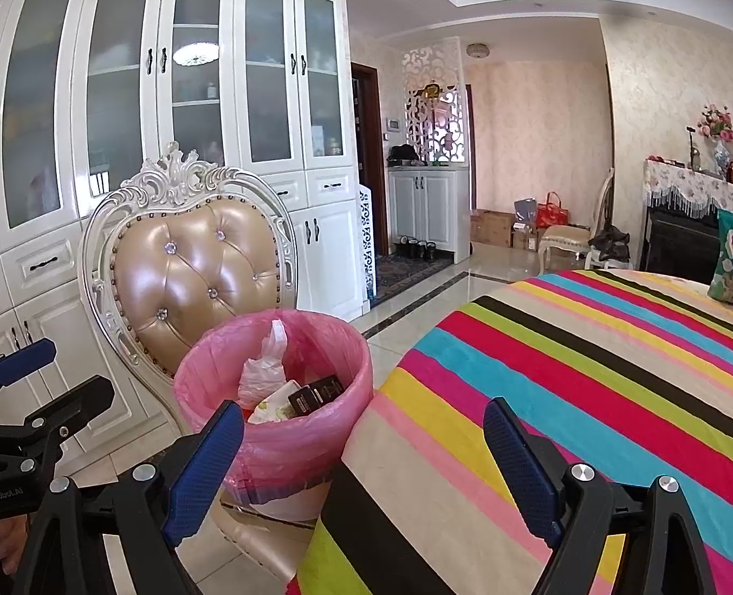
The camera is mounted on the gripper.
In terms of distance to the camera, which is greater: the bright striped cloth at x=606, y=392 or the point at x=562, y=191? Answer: The point at x=562, y=191
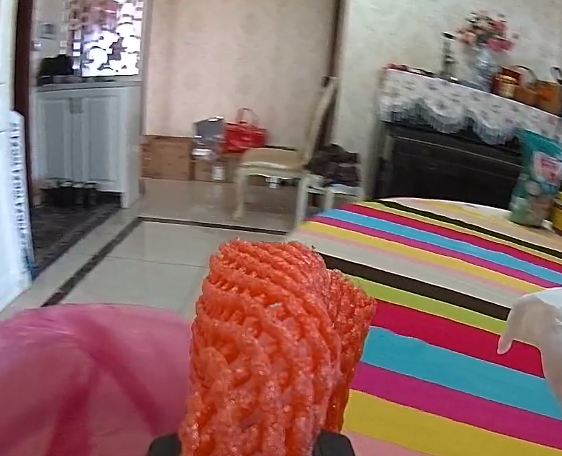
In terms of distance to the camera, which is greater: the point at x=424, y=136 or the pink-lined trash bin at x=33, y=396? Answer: The point at x=424, y=136
